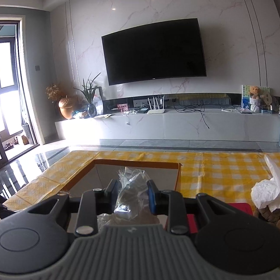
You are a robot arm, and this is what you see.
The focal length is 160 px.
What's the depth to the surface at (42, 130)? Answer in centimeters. Estimated at 227.7 centimeters.
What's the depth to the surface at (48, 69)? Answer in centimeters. Estimated at 223.2 centimeters.
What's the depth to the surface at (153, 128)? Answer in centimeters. Estimated at 180.1 centimeters.
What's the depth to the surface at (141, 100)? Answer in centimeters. Estimated at 199.3 centimeters.
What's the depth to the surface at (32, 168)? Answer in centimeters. Estimated at 158.7 centimeters.
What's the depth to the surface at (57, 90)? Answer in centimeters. Estimated at 213.0 centimeters.
